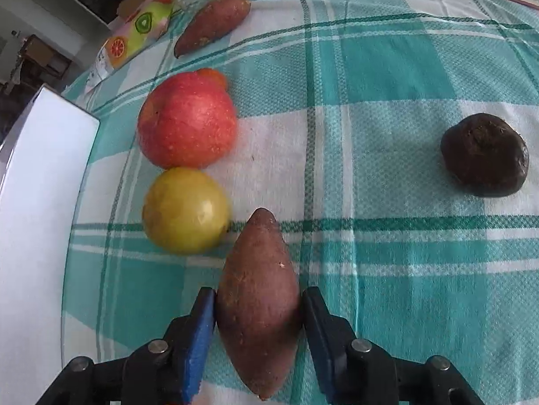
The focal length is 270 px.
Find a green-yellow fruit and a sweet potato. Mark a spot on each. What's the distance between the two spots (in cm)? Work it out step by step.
Green-yellow fruit: at (186, 217), depth ~ 13.2 cm
Sweet potato: at (257, 306), depth ~ 10.4 cm
Gap across the image ~ 5.1 cm
Depth gap = 13.2 - 10.4 = 2.8 cm
Straight-line distance = sqrt(gap across the image**2 + depth gap**2) = sqrt(5.1**2 + 2.8**2) = 5.8 cm
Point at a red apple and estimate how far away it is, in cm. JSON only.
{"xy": [187, 124], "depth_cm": 13.8}
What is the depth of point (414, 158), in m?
0.12
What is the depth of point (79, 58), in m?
2.53
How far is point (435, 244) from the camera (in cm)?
11.0
